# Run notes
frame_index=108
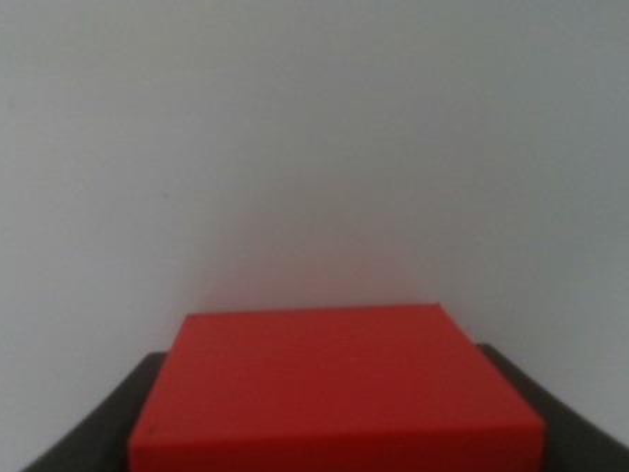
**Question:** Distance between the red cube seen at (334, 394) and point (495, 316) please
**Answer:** roughly 5.8 cm

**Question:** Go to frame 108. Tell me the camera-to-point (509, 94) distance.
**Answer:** roughly 13.6 cm

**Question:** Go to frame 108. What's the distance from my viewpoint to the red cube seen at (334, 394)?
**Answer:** roughly 9.8 cm

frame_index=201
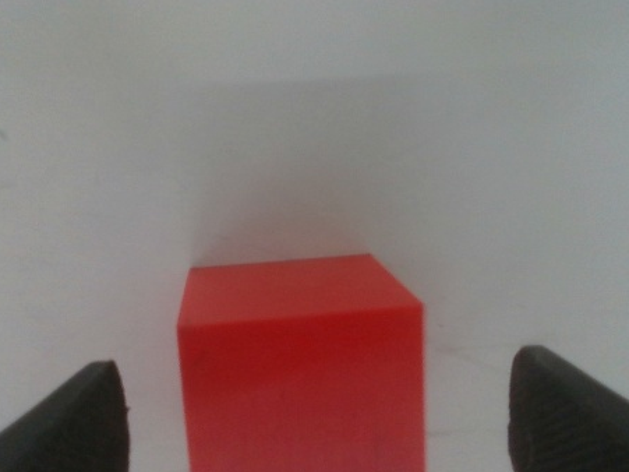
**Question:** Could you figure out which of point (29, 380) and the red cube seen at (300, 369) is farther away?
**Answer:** point (29, 380)

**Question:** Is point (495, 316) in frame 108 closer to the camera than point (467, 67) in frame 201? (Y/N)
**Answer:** Y

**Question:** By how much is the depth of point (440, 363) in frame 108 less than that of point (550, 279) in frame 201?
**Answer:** 7.1 cm

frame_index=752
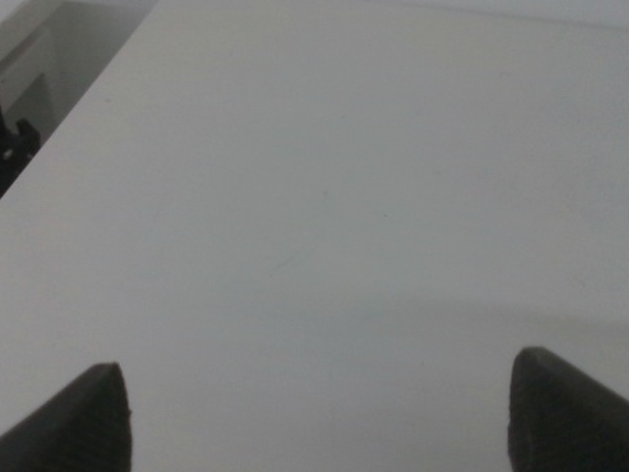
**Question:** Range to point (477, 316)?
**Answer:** roughly 29.7 cm

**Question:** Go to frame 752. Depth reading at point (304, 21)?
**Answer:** roughly 55.7 cm

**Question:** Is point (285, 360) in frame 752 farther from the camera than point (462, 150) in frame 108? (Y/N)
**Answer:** Y

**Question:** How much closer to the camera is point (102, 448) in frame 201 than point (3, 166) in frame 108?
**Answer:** 2.6 cm

